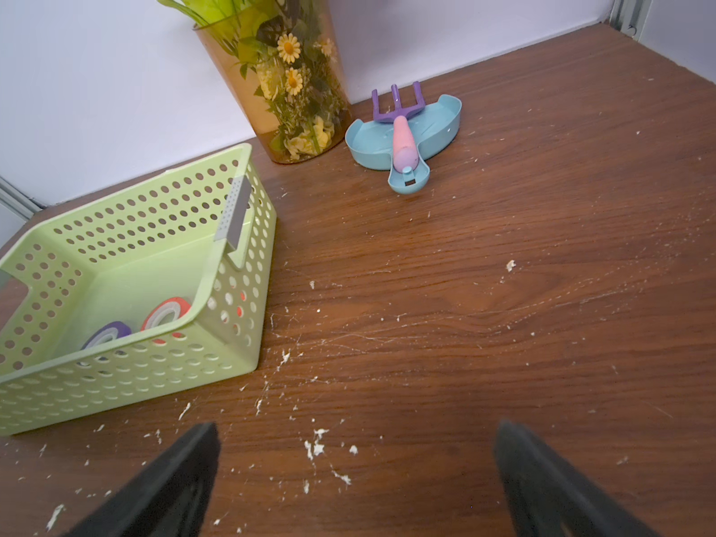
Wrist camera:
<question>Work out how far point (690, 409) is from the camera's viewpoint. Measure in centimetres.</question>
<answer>16.1 centimetres.</answer>
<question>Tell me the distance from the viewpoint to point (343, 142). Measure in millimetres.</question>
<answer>About 444 millimetres.</answer>
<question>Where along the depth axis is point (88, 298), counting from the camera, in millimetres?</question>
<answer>About 371 millimetres from the camera.</answer>
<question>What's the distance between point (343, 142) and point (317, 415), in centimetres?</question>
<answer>It's about 35.8 centimetres.</answer>
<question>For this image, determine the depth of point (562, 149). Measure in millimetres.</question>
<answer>I'd say 309 millimetres.</answer>
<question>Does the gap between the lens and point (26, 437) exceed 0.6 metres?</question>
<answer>nope</answer>
